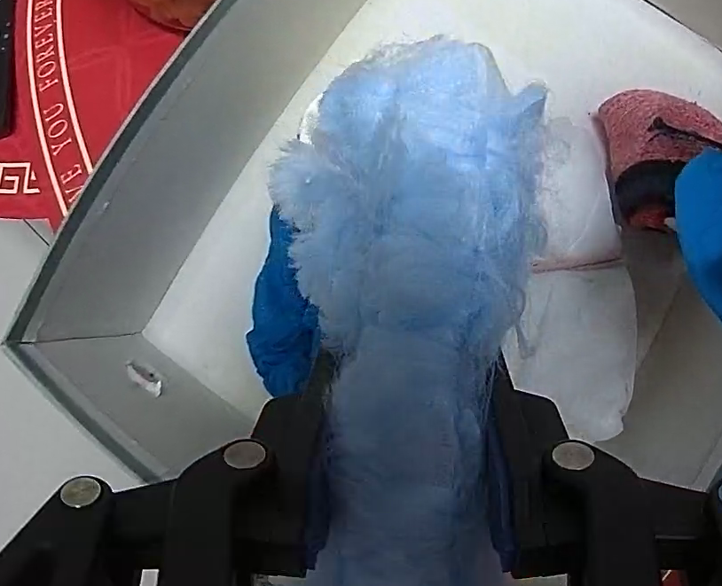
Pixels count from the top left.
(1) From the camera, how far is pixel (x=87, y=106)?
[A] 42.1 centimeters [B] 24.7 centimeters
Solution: B
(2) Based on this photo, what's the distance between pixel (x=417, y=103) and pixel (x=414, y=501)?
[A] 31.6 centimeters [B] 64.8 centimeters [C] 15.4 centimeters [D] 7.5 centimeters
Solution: D
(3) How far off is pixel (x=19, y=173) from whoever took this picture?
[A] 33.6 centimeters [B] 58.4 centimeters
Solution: A
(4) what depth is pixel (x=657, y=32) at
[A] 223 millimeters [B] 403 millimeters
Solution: A
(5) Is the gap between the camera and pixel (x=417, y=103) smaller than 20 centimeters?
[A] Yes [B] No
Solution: A
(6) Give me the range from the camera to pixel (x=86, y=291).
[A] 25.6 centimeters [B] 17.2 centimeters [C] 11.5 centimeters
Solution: B
